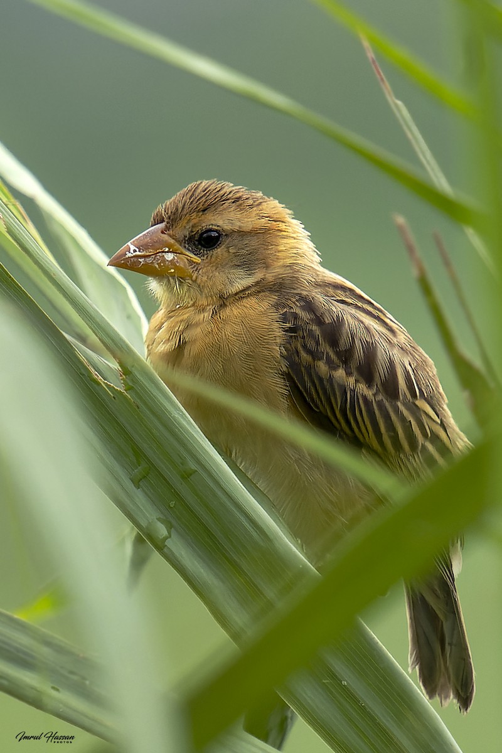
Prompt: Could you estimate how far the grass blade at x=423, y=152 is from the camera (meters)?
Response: 0.322

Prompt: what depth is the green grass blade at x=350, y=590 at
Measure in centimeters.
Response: 22.7

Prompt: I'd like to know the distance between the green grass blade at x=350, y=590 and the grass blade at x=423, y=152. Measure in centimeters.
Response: 13.7

